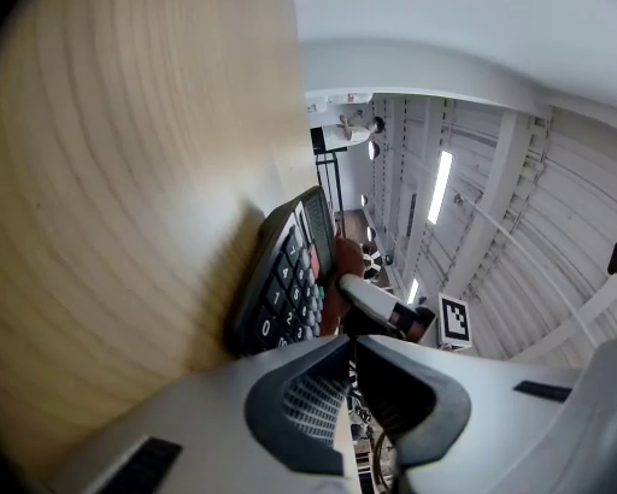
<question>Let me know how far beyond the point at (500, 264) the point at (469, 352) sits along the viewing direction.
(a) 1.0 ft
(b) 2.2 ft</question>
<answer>(b) 2.2 ft</answer>
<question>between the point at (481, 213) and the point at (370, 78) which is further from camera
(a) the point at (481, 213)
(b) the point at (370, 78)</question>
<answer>(a) the point at (481, 213)</answer>
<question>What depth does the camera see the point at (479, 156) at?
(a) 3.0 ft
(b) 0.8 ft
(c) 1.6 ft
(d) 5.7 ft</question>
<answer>(d) 5.7 ft</answer>
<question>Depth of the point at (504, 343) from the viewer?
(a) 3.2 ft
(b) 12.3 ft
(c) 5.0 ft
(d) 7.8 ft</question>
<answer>(c) 5.0 ft</answer>
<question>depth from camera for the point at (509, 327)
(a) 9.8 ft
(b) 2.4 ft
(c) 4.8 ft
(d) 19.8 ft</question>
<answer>(c) 4.8 ft</answer>
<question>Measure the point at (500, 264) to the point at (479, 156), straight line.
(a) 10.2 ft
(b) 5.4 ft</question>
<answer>(b) 5.4 ft</answer>
